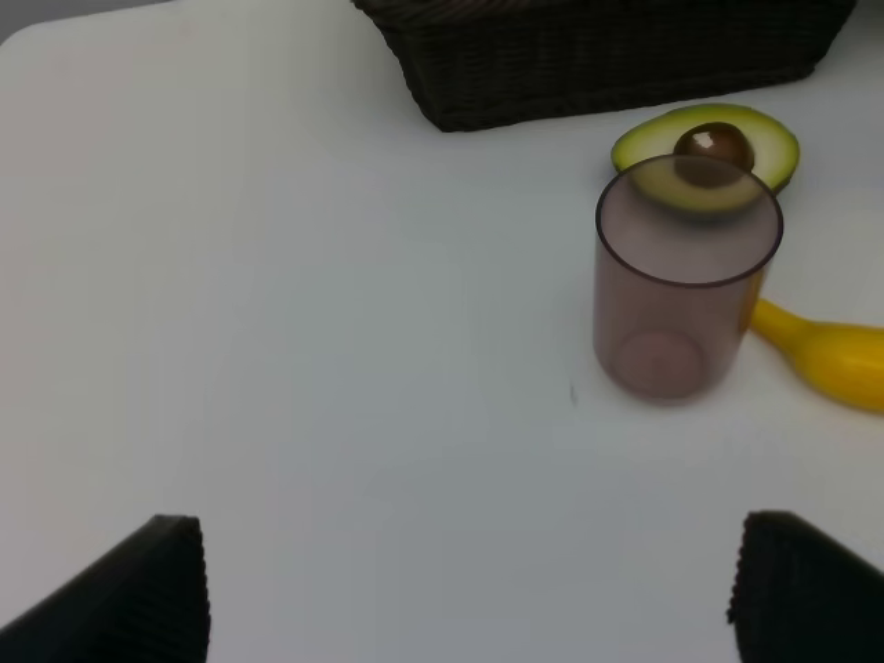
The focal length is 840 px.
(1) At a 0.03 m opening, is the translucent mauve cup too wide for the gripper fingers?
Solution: yes
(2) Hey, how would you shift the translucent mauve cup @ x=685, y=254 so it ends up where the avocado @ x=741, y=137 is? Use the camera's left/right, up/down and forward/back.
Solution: right by 0.046 m / up by 0.063 m / forward by 0.068 m
